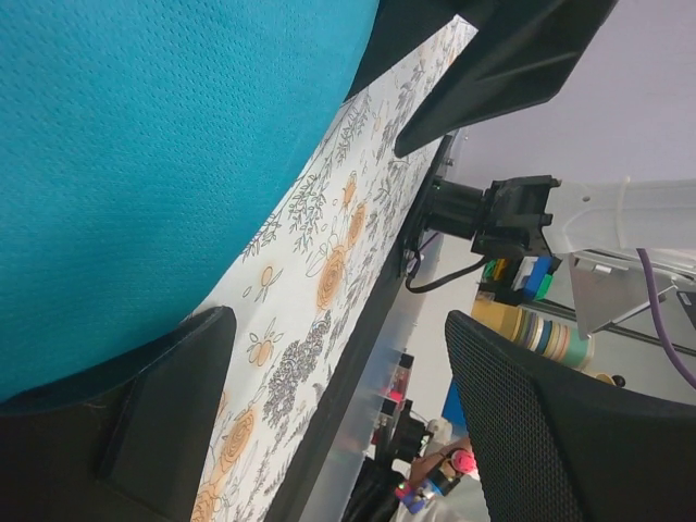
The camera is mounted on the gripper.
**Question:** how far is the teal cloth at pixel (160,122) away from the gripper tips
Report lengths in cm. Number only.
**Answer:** 8.7

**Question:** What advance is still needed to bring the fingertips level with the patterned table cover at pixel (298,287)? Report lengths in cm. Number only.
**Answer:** 4.7

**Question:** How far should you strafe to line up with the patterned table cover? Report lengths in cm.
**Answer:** left: 2.0

